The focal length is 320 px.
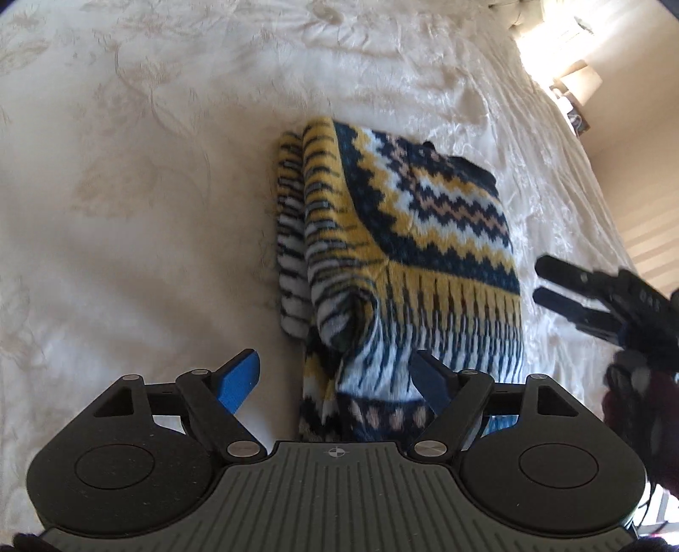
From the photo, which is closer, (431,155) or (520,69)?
(431,155)

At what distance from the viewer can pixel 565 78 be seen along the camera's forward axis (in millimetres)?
1126

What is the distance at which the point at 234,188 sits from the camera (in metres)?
0.17

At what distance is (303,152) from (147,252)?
119 millimetres

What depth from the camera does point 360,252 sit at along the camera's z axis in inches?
7.03

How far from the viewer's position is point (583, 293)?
188 millimetres

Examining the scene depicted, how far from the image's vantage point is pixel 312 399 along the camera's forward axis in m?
0.15

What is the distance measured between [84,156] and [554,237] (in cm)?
54.6

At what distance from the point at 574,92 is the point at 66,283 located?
212.8cm

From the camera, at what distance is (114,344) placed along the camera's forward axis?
0.384ft

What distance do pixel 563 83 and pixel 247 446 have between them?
2.08 metres

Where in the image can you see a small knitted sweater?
(402,250)

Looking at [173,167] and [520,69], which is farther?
[520,69]

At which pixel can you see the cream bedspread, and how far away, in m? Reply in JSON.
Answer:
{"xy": [148, 190], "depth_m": 0.143}

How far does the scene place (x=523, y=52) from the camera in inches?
41.95

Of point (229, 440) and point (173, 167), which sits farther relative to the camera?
point (173, 167)

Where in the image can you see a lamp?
(579,82)

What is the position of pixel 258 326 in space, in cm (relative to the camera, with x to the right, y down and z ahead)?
(-4.0, 2.1, 15.9)

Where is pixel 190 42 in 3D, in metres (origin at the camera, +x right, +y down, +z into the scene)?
(-0.116, -0.193, 0.175)

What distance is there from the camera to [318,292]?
165 mm
